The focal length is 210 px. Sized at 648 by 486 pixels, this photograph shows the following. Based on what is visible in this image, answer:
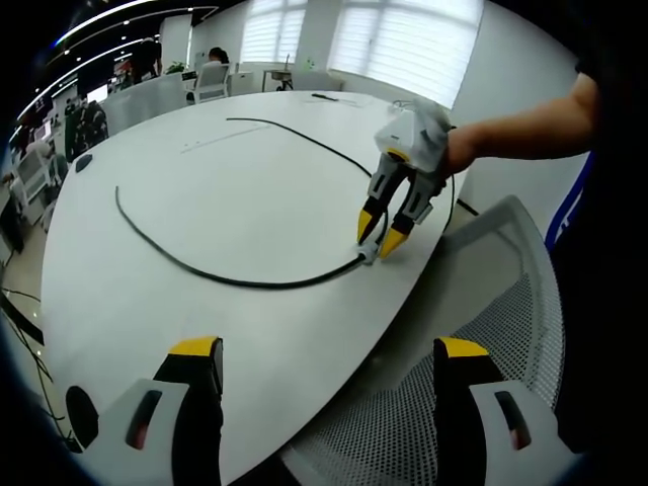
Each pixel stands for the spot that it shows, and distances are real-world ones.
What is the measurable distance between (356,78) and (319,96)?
1.68 metres

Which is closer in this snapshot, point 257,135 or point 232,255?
point 232,255

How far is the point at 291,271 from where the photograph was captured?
26.2 centimetres

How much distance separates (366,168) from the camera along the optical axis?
0.49 metres

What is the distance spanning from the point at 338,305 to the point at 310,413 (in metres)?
0.13

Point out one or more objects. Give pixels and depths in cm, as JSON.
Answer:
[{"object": "gland", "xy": [366, 258], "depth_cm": 28.9}]

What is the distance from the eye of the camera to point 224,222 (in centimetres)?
29.4

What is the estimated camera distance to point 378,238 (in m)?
0.33

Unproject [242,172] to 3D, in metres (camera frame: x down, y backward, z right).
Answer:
(-0.144, -0.389, -0.170)

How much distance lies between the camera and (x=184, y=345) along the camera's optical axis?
0.08 meters

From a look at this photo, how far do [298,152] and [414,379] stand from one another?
50.3 cm

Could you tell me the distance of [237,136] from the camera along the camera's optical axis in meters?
0.51

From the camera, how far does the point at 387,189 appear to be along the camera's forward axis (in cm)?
27.6

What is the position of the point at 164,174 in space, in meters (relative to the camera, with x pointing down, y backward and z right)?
(-0.152, -0.346, -0.352)

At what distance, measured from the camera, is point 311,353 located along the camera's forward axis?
20.0cm

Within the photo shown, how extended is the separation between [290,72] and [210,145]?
293.3 centimetres

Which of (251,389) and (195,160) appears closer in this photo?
(251,389)

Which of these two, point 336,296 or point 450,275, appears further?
point 450,275
